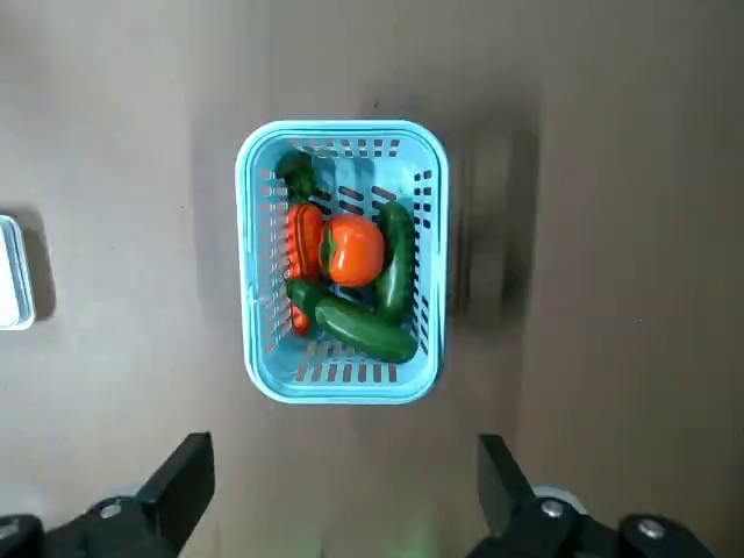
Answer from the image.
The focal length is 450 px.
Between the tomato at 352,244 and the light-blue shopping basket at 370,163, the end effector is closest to the tomato.
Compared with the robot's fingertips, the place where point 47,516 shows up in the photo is lower.
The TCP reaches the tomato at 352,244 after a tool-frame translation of 1.5 cm left, 5.5 cm up and 34.6 cm forward.
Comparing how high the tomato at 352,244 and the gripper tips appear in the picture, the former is higher.
